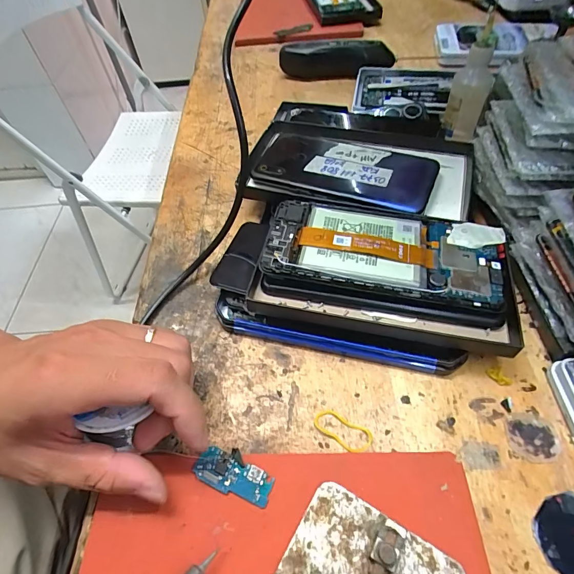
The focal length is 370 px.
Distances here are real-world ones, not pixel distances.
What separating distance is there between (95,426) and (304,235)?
17.2 centimetres

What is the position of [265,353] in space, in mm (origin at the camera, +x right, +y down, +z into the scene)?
(-15, 47, 259)

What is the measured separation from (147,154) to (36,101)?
607mm

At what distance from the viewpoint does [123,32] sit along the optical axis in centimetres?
160.7

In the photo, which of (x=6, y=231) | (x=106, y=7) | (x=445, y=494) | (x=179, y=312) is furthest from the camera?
(x=106, y=7)

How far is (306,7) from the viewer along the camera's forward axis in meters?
0.529

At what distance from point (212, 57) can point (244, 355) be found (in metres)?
0.465

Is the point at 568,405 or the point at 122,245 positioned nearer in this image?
the point at 568,405

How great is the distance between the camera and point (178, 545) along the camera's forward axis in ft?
0.632

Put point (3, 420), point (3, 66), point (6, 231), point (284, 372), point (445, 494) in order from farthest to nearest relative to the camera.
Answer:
point (6, 231)
point (3, 66)
point (284, 372)
point (445, 494)
point (3, 420)

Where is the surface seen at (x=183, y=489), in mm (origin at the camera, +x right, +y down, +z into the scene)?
(-58, 113, 207)

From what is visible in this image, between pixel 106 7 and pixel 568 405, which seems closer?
pixel 568 405

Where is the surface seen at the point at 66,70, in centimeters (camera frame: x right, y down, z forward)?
(-69.4, -68.3, 116.4)

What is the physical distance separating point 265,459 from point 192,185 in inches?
10.54

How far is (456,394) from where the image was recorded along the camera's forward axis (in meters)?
0.235

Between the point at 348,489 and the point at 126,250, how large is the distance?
124.7cm

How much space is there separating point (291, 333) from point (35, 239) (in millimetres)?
1430

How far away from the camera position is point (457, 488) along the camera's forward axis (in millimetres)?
202

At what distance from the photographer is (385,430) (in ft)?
0.738

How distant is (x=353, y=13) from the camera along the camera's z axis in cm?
53.2

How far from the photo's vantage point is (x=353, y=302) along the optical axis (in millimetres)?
249

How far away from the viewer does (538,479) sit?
0.204 m

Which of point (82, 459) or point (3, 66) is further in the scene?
point (3, 66)
